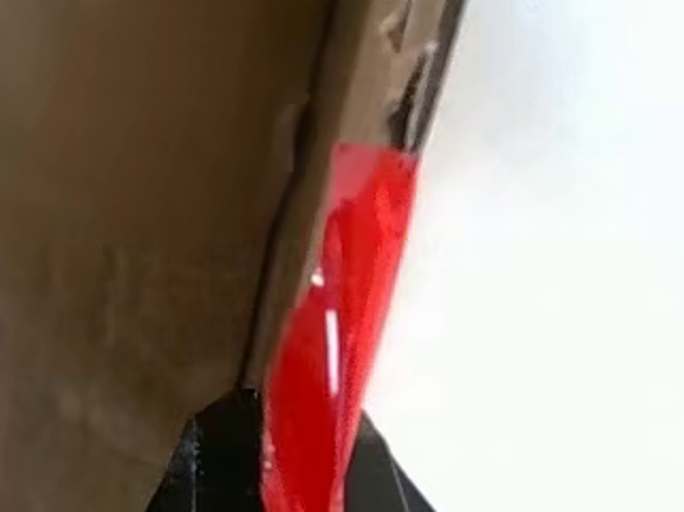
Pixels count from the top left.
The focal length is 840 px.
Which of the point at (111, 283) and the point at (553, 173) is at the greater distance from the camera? I think the point at (553, 173).
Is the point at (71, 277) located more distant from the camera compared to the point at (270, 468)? yes
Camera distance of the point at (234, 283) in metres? 0.104 m or so.
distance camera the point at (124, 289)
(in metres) Around 0.096 m.
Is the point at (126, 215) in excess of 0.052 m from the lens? yes
